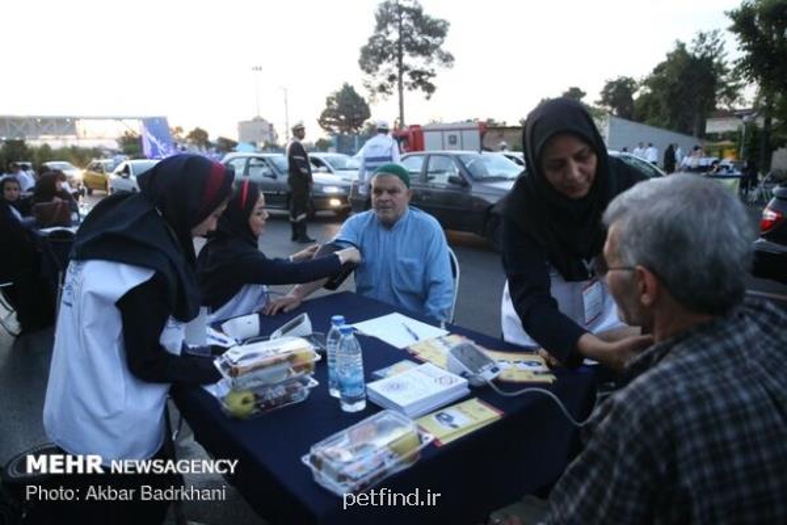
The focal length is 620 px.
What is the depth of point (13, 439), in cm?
243.6
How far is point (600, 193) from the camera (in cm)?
153.4
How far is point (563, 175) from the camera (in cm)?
149.0
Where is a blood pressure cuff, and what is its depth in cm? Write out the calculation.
Position in the image: (344, 267)
Edge pixels: (335, 242), (339, 286)
Size in pixels = √((339 - 335)² + (286 - 242)²) = 44 px
Real size ≈ 16.7 cm
Distance from the camera = focal length · real size / size in pixels = 620 · 16.7 / 44 = 235.3 cm
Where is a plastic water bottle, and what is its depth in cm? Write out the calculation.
Position in the image: (350, 372)
Edge pixels: (346, 326), (353, 411)
Size in pixels = √((353 - 346)² + (411 - 326)²) = 85 px
Real size ≈ 19.1 cm
Distance from the camera = focal length · real size / size in pixels = 620 · 19.1 / 85 = 139.3 cm
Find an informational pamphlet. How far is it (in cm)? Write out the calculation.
Position in the image: (417, 390)
Edge pixels: (369, 395), (466, 385)
Size in pixels = √((466 - 369)² + (395 - 385)²) = 98 px
Real size ≈ 21.9 cm
Distance from the camera = focal length · real size / size in pixels = 620 · 21.9 / 98 = 138.6 cm
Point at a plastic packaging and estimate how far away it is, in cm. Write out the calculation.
Position in the image: (366, 452)
Edge pixels: (312, 473), (430, 435)
Size in pixels = √((430 - 312)² + (473 - 435)²) = 124 px
Real size ≈ 23.2 cm
Distance from the camera = focal length · real size / size in pixels = 620 · 23.2 / 124 = 116.0 cm
